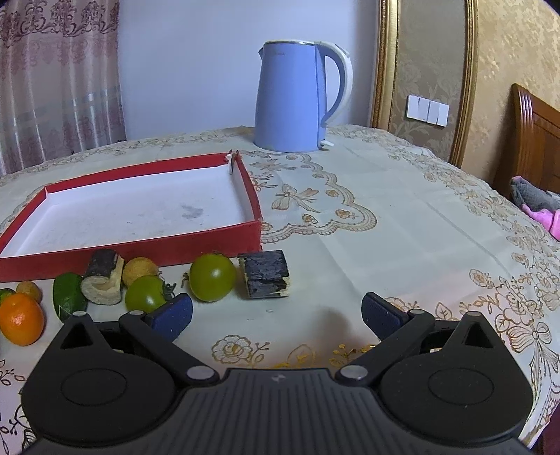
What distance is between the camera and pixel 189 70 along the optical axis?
971 mm

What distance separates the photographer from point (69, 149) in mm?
865

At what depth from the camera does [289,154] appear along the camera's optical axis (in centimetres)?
48.5

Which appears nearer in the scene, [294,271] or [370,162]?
[294,271]

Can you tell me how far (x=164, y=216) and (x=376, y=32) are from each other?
0.973 metres

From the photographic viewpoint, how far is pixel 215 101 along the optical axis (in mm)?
1046

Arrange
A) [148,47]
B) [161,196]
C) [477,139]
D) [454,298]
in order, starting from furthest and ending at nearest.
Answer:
[148,47]
[477,139]
[161,196]
[454,298]

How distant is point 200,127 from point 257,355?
1.178 metres

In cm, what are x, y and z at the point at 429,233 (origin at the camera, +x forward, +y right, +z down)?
(27.5, 18.2, 0.1)

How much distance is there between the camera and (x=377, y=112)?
0.828 metres

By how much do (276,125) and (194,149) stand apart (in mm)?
175

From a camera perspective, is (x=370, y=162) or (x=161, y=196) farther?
(x=370, y=162)

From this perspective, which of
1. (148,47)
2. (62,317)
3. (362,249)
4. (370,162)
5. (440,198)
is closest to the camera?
(62,317)

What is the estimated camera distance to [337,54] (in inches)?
15.31

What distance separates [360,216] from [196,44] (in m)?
1.105

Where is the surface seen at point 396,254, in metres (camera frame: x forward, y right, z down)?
(0.242, 0.118, 0.021)

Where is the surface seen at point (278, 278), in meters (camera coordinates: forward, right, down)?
(0.177, 0.001, 0.030)

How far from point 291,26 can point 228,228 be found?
1021 mm

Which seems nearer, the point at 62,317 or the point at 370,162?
the point at 62,317

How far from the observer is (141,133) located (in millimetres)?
1163

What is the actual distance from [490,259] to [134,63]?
4.886ft

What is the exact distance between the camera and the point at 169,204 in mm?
303

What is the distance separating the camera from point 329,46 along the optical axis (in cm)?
38.8
